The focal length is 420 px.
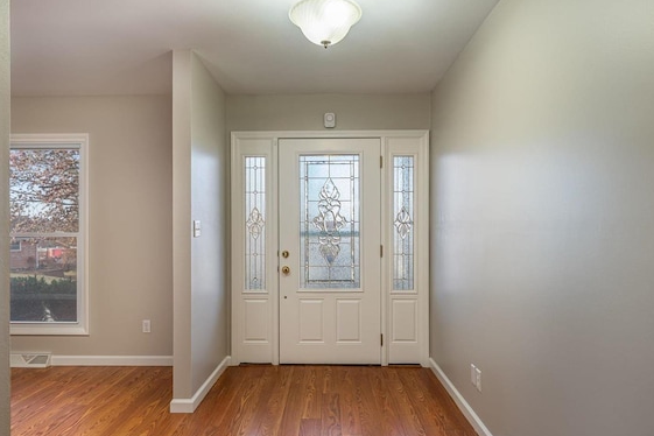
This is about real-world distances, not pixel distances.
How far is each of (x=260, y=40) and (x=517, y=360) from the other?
240cm

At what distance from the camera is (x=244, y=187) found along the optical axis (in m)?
3.89

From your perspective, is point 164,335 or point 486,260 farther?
point 164,335

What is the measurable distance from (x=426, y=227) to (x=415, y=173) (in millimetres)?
516

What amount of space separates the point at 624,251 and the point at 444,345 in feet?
7.31

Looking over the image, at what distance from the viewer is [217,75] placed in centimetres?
337

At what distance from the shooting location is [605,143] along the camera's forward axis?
54.7 inches

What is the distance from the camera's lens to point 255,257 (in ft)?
12.8

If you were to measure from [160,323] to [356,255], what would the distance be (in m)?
1.93

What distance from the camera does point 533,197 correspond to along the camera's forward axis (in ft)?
6.18

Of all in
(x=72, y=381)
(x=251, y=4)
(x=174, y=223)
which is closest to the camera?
(x=251, y=4)

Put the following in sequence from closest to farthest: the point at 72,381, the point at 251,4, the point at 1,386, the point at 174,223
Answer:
the point at 1,386
the point at 251,4
the point at 174,223
the point at 72,381

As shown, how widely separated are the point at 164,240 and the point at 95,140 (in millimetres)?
1134

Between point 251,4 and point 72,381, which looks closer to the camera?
point 251,4

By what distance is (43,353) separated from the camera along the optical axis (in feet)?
12.5

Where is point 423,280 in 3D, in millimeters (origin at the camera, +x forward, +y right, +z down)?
(3839, 889, 575)

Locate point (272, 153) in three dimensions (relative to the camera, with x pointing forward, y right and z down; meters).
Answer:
(3.88, -0.51, -0.60)

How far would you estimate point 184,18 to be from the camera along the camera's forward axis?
245 centimetres

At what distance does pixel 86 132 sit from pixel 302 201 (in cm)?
210

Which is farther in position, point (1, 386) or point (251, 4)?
point (251, 4)

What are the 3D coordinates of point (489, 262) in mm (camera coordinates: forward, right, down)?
(2408, 932, 259)

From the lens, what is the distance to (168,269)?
3849 millimetres

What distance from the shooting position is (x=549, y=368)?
1722 mm
